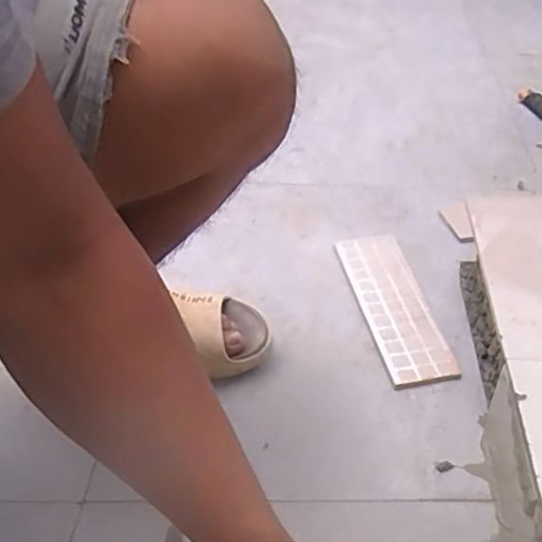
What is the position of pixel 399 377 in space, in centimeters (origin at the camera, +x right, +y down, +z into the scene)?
(15.2, 12.4, 69.2)

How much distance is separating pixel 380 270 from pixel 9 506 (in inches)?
20.44

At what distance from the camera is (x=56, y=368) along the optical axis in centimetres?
31.5

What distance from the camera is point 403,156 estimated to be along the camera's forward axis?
1.130 metres

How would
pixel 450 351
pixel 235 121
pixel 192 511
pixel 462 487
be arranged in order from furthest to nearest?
pixel 450 351, pixel 462 487, pixel 235 121, pixel 192 511

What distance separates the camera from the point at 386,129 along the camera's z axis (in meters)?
1.181

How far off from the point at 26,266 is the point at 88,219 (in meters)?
0.035

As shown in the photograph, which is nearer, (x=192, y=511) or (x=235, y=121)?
(x=192, y=511)

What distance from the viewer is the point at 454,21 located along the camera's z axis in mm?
1554

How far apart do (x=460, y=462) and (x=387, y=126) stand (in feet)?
2.454

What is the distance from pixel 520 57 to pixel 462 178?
52.1cm

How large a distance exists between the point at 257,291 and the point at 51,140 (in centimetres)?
53.5

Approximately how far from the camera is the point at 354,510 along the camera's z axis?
55.9cm

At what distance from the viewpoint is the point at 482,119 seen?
1.197m

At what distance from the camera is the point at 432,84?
1.323 meters

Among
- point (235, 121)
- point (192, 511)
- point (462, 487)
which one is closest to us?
point (192, 511)

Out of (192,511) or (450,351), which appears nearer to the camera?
(192,511)

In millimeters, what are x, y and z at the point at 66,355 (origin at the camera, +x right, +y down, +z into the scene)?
(-97, 43, 313)

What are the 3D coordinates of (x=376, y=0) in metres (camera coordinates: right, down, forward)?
(0.285, -0.669, 1.708)

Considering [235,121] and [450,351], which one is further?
[450,351]

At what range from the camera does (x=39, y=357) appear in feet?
1.032

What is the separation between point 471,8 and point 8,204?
161.0 cm

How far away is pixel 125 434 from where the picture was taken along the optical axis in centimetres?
32.2
